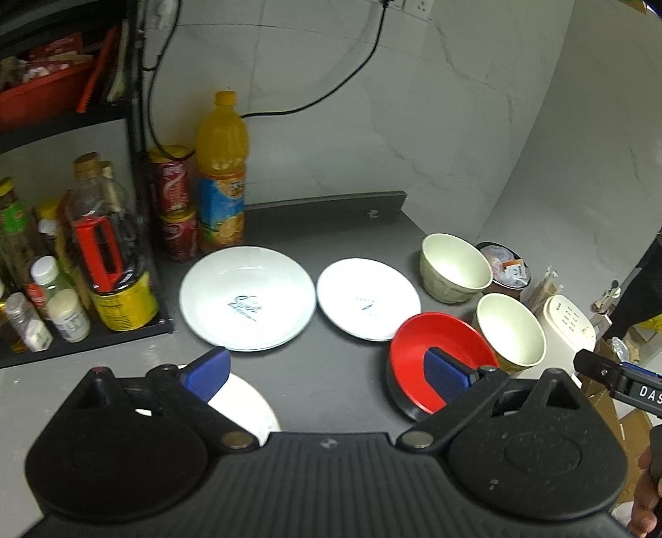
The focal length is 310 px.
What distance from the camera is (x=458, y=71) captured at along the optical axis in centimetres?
54.2

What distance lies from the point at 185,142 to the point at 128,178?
10.6cm

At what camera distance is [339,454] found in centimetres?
5.4

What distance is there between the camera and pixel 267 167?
20.43 inches

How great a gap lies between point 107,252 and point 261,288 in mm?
240

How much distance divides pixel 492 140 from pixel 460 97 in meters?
0.22

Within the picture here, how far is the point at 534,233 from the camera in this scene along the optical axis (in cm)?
92.6

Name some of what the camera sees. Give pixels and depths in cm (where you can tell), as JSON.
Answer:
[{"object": "red bowl", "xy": [418, 352]}, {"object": "grey countertop", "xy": [331, 232], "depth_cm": 61.7}, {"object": "white plate", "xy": [248, 414], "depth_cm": 32.1}]

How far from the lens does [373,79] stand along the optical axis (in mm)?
482

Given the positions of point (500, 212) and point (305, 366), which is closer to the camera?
point (305, 366)

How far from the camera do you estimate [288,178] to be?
55.7 centimetres

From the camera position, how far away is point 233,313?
17.10 inches

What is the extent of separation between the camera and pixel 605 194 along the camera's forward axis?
68.2 centimetres

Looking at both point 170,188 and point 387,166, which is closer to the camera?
point 170,188

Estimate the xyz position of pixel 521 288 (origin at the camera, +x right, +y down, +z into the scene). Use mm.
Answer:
(528, 44, 809)

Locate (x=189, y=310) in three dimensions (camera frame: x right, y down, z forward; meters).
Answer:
(-0.205, 0.051, 0.392)

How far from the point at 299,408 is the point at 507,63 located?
0.86 m
